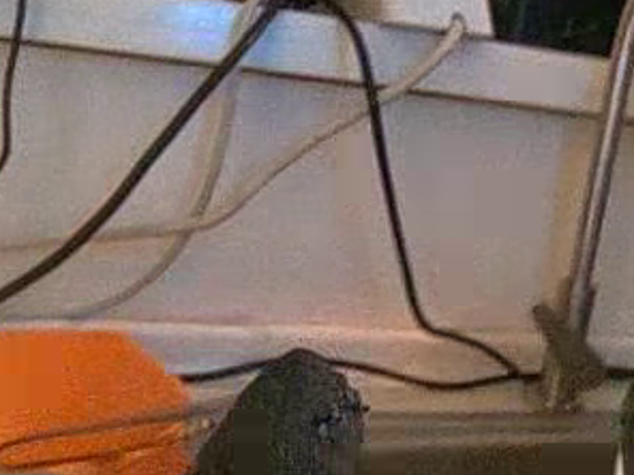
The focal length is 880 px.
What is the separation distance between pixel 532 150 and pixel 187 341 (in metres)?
0.273

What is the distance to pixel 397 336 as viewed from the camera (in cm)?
60.8

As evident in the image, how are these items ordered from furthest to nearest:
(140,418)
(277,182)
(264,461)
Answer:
(277,182)
(140,418)
(264,461)

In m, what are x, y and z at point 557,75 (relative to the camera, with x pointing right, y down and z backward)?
(0.163, -0.108, -0.586)

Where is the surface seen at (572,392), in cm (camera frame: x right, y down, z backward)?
(17.6, 10.7, -57.4)

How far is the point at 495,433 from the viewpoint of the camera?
54.9 centimetres

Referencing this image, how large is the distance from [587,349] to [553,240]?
110 mm

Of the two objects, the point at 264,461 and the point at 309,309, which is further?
the point at 309,309

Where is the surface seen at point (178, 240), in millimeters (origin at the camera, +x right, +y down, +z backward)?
(-85, 4, -554)

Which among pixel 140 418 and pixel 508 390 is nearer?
pixel 140 418

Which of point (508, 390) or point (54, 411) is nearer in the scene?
point (54, 411)

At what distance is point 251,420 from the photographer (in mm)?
86

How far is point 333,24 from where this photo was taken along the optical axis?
54.7cm

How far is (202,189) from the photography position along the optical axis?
55.2 centimetres

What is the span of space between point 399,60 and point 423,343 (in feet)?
0.635

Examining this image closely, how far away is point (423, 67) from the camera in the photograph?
1.773 feet

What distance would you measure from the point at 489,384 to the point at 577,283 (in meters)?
0.098

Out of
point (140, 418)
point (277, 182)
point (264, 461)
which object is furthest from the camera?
point (277, 182)

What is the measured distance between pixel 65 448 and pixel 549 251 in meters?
0.385

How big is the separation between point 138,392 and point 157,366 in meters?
0.016

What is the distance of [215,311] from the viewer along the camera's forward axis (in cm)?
58.5

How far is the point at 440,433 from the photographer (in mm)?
538

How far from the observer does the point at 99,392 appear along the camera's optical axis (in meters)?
0.437
